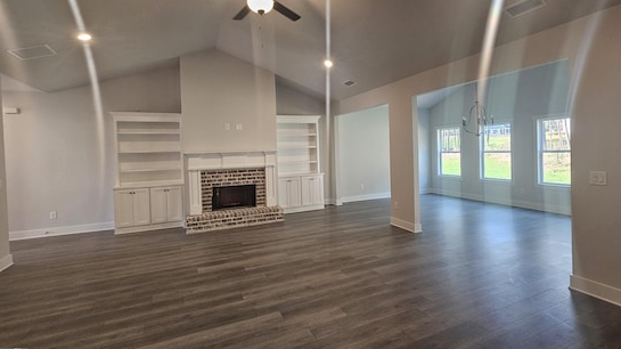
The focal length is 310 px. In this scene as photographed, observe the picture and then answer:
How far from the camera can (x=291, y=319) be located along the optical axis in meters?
2.67

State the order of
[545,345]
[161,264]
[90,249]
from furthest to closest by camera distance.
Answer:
[90,249] > [161,264] > [545,345]

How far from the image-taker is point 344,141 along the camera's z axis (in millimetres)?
8391

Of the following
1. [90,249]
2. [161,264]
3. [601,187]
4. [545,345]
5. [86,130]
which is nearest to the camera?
[545,345]

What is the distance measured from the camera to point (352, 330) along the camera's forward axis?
2459 millimetres

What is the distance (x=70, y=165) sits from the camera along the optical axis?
6.14 metres

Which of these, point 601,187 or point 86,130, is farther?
point 86,130

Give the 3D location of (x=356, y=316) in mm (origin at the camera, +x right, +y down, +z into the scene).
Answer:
(403, 1217, 2658)

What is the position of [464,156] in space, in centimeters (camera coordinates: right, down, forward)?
(443, -51, 844)

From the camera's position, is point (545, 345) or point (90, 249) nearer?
point (545, 345)

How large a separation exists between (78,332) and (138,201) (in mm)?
3715

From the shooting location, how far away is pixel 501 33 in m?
3.28

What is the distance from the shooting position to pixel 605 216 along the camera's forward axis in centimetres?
266

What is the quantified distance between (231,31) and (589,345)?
5940 mm

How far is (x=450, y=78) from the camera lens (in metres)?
4.25

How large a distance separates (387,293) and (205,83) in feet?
17.3

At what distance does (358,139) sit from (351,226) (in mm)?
3473

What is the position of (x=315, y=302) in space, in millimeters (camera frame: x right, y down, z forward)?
(55, 1208, 2943)

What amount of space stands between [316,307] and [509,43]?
11.8 ft

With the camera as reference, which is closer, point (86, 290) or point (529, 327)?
point (529, 327)

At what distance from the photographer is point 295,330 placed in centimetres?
251

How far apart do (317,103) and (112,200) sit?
501 cm

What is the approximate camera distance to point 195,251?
15.5ft
